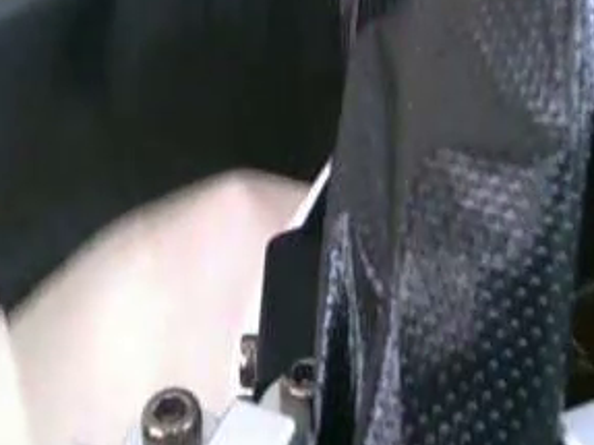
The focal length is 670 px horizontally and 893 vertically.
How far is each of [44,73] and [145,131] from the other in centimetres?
7.3

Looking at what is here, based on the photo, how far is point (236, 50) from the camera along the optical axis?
0.386 meters

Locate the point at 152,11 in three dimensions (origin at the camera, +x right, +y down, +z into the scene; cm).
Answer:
(-7.6, -8.3, 35.1)

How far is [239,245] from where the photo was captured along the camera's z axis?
0.446 m

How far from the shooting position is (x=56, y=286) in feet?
1.301

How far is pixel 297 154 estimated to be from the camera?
0.413 metres

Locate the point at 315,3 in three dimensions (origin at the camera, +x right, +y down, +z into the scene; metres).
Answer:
(0.011, -0.091, 0.370)

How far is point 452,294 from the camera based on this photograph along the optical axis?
0.259 ft

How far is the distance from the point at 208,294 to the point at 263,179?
72mm

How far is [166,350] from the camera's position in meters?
0.451

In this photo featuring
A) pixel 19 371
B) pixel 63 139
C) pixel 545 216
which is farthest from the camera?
pixel 19 371

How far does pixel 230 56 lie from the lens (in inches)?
15.24

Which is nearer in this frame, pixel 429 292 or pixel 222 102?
pixel 429 292

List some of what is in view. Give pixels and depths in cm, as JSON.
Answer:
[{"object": "bag", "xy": [462, 236], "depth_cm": 7.9}]

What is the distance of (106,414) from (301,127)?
0.642 ft

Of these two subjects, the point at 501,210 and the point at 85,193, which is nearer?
the point at 501,210

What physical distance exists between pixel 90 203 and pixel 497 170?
304 mm

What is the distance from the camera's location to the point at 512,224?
0.256ft
